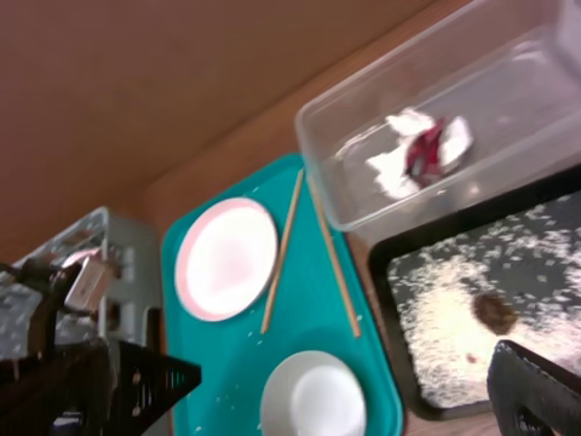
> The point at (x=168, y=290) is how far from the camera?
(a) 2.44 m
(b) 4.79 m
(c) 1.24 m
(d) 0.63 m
d
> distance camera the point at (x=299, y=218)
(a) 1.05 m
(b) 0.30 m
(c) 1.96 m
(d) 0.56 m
d
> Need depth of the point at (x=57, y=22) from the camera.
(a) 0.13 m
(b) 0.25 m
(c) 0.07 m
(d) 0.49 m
d
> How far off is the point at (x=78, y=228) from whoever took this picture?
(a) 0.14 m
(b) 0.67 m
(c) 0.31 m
b
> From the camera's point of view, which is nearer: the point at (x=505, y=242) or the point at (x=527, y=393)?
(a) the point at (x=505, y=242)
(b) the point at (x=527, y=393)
b
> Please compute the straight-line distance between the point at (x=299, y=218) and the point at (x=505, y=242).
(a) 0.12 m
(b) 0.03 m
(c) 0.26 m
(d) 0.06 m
c
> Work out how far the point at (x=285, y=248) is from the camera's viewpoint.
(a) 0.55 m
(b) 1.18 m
a
